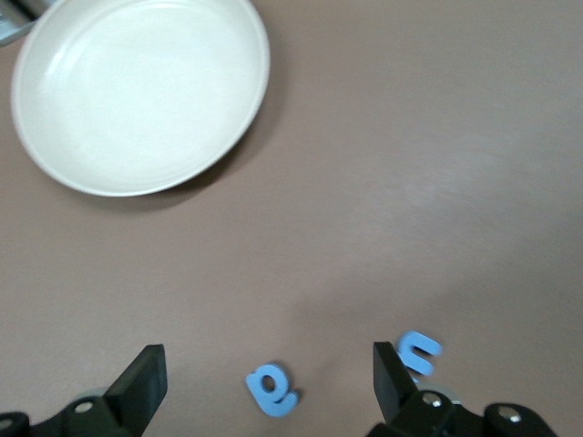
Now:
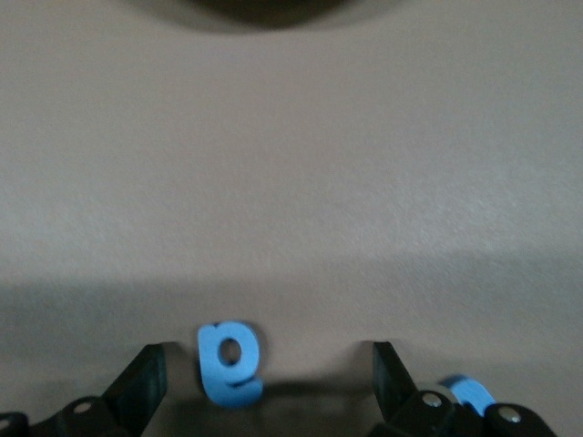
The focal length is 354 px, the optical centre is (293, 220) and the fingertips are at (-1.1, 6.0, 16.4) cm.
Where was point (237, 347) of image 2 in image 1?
[271, 379]
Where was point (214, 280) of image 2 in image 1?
[241, 346]
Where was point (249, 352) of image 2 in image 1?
[279, 380]
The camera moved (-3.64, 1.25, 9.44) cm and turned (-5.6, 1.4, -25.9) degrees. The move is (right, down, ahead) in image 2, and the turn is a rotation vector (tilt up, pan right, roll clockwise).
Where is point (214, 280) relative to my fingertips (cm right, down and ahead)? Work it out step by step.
Match in image 1: (241, 346)
Lens distortion: small
Without the rotation = (241, 346) rotated by (5.6, -1.4, 25.9) degrees = (192, 274)
Parallax in x = 192 - 214 = -22 px
Pixels from centre = 192 - 293 = -101 px
Depth = (focal length · move right - pixels from centre · move ahead) / parallax = (354 · (-3.64) - (-101) · 9.44) / (-22) = (-1288.56 - (-953.44)) / (-22) = -335.12 / (-22) = 15.2 cm
Right of the camera = (x - centre x) · depth / focal length = (214 - 293) · 15.2 / 354 = -3.4 cm
Down from the camera = (y - centre y) · depth / focal length = (280 - 220) · 15.2 / 354 = 2.6 cm
Offset = (right, down, depth) - fingertips = (-3.4, 2.6, 15.2) - (-1.1, 6.0, 16.4) = (-2.3, -3.4, -1.2) cm
Would the fingertips close on that exact spot? no
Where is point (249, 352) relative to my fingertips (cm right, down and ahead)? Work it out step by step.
Match in image 1: (279, 380)
Lens distortion: small
Without the rotation = (279, 380) rotated by (5.6, -1.4, 25.9) degrees = (212, 319)
Parallax in x = 212 - 249 = -37 px
Pixels from centre = 212 - 293 = -81 px
Depth = (focal length · move right - pixels from centre · move ahead) / parallax = (354 · (-3.64) - (-81) · 9.44) / (-37) = (-1288.56 - (-764.64)) / (-37) = -523.92 / (-37) = 14.2 cm
Right of the camera = (x - centre x) · depth / focal length = (249 - 293) · 14.2 / 354 = -1.8 cm
Down from the camera = (y - centre y) · depth / focal length = (352 - 220) · 14.2 / 354 = 5.3 cm
Offset = (right, down, depth) - fingertips = (-1.8, 5.3, 14.2) - (-1.1, 6.0, 16.4) = (-0.7, -0.7, -2.2) cm
Would the fingertips close on that exact spot? yes
